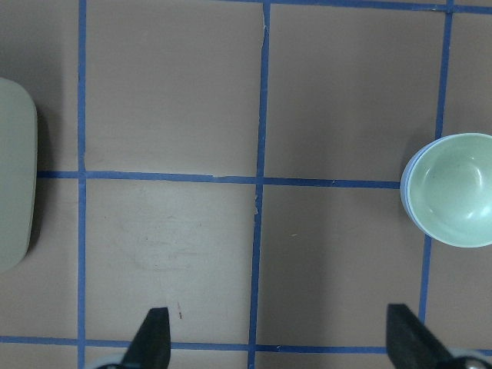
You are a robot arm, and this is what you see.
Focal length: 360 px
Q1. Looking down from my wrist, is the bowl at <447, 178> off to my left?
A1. no

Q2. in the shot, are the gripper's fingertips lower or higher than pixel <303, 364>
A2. higher

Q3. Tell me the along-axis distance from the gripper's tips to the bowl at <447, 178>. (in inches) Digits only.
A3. 13.0

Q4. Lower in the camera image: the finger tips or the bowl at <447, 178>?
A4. the finger tips

